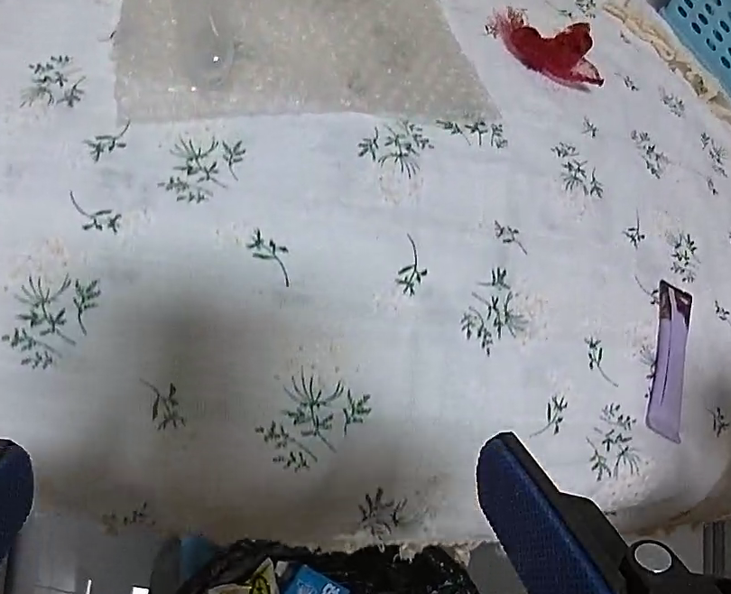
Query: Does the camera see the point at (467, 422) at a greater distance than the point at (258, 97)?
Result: Nope.
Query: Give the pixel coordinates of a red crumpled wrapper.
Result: (551, 51)
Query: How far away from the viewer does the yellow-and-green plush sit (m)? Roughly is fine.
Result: I'd need a view that shows the yellow-and-green plush, and this one doesn't.
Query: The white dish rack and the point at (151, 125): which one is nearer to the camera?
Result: I can't find the white dish rack in this picture.
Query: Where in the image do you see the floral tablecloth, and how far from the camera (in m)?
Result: (168, 208), 0.24 metres
